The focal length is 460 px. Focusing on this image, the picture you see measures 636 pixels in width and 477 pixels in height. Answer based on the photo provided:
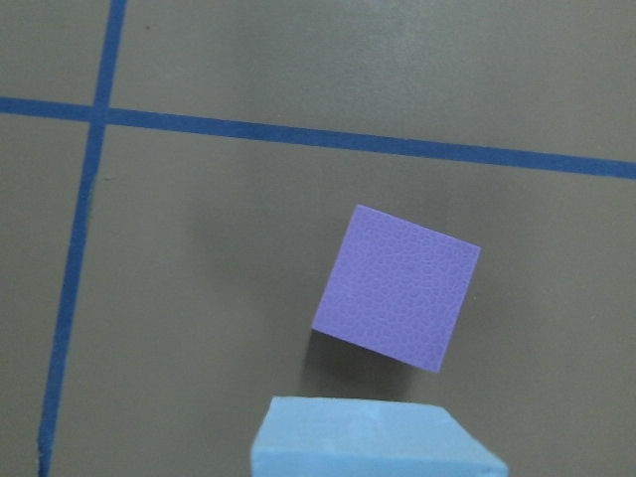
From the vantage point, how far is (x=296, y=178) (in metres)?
0.28

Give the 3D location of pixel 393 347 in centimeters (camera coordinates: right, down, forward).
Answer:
(3.4, 5.1, 21.0)

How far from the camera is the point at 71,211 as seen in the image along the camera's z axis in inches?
11.02

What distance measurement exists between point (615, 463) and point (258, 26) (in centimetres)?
33.8

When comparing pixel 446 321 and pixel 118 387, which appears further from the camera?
pixel 118 387

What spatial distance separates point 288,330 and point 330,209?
77mm

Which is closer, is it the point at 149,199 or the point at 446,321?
the point at 446,321

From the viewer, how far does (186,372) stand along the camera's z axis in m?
0.27

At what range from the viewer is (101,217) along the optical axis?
280 millimetres

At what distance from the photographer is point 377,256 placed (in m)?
0.21

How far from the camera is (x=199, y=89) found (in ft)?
0.93

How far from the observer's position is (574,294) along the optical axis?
0.891 ft

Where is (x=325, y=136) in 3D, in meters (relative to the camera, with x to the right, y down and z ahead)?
(0.004, -0.061, 0.280)

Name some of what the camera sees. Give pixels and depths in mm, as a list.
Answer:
- purple block (397, 288): 212 mm
- blue block (373, 441): 115 mm

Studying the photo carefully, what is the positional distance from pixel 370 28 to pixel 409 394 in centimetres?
22.4

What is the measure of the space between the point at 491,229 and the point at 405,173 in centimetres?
6.1

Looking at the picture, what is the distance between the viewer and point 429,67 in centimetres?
28.2
